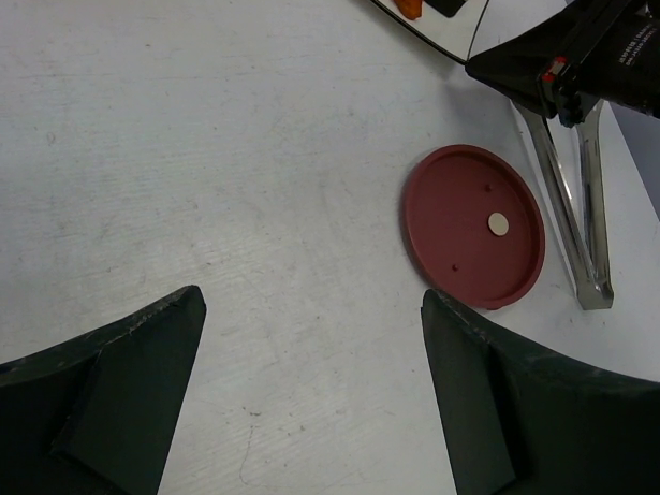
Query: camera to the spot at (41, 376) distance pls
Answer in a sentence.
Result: The distance from the camera to the spot at (41, 376) comes out to 7.1 cm.
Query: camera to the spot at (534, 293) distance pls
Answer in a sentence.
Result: The distance from the camera to the spot at (534, 293) comes out to 39.3 cm.
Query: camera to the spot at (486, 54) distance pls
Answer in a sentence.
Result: The distance from the camera to the spot at (486, 54) comes out to 36.5 cm.
